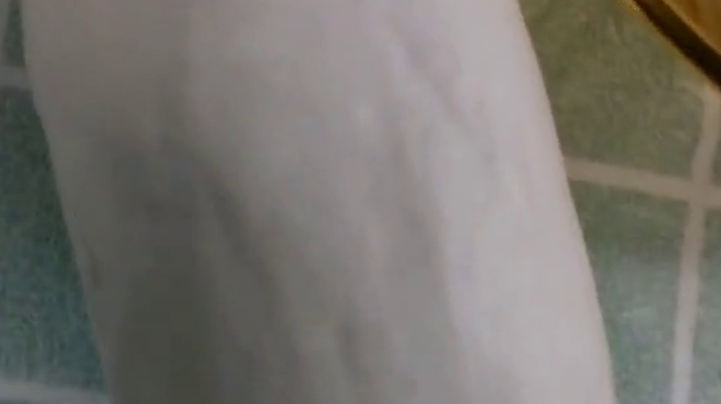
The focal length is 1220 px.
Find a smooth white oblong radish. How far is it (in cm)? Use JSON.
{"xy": [311, 258], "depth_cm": 11.0}
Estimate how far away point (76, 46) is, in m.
0.116
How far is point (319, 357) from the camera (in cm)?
11.1
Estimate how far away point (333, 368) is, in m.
0.111
